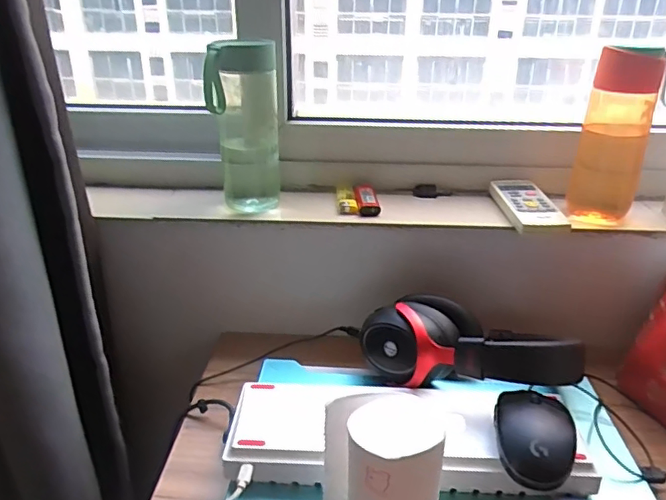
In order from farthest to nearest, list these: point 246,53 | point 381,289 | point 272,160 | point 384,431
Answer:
point 381,289 → point 272,160 → point 246,53 → point 384,431

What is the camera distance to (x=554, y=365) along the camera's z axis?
0.500 metres

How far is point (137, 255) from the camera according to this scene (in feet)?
2.135

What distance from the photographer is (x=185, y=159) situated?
72.7 centimetres

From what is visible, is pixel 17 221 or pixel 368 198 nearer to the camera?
pixel 17 221

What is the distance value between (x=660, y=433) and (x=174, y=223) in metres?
0.568

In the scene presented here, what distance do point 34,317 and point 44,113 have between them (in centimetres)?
19.9

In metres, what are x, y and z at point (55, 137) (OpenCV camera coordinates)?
(-0.254, -0.103, 0.489)

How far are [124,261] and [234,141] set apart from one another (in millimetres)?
201

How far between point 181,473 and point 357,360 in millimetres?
215

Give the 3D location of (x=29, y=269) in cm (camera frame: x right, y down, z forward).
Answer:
(-29.2, 1.8, 51.5)

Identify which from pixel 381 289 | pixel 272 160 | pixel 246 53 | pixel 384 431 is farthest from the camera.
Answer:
pixel 381 289

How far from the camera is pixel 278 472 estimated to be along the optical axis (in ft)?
1.471

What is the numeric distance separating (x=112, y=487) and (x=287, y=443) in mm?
328

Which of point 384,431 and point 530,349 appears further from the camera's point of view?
point 530,349

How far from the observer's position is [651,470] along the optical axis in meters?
0.479

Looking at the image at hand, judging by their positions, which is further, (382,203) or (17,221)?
(382,203)

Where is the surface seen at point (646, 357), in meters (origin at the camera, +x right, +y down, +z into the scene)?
(0.334, 0.114, 0.568)

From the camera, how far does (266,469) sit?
1.464ft

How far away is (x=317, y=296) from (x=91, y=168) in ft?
1.022

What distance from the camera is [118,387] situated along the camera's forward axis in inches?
27.41

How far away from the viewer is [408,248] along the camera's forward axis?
0.695 meters

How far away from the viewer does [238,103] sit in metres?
0.603
